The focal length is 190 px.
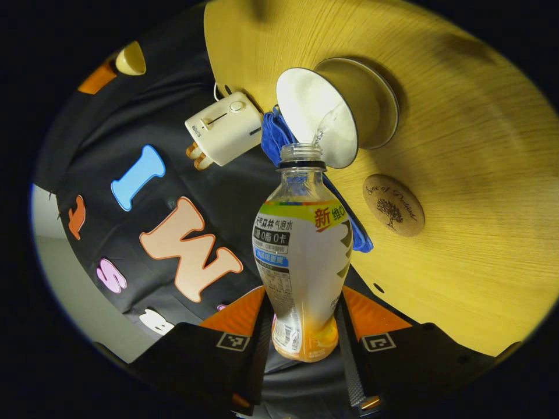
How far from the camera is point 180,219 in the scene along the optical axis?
637 mm

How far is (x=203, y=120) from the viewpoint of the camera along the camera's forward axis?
13.25 inches

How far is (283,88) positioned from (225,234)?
0.60 meters

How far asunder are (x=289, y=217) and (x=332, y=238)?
0.02 metres

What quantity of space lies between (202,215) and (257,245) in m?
0.62

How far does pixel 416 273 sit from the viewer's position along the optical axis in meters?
0.24

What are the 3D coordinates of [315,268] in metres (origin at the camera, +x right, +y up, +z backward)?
(0.016, -0.031, -0.081)

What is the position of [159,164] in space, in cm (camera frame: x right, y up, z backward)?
(-49.6, 20.3, -62.4)

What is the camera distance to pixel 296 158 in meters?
0.10

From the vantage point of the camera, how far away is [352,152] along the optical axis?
0.10 m

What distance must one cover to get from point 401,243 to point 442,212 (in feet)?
0.42

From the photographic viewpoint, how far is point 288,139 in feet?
0.93

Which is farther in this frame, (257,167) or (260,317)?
(257,167)

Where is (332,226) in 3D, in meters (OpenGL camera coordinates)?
(0.025, -0.009, -0.084)

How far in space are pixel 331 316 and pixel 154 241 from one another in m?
0.76

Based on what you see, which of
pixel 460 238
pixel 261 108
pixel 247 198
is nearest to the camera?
pixel 460 238

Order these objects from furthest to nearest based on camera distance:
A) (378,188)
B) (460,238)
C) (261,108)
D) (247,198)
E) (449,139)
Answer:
(247,198) → (261,108) → (378,188) → (460,238) → (449,139)

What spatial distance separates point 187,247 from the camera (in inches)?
24.93

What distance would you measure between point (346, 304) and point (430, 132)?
0.14 metres

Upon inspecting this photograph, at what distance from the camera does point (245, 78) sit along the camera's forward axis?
288mm

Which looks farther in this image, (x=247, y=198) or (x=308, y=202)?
(x=247, y=198)

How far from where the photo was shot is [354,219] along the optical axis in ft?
1.03

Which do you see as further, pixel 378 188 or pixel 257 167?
pixel 257 167
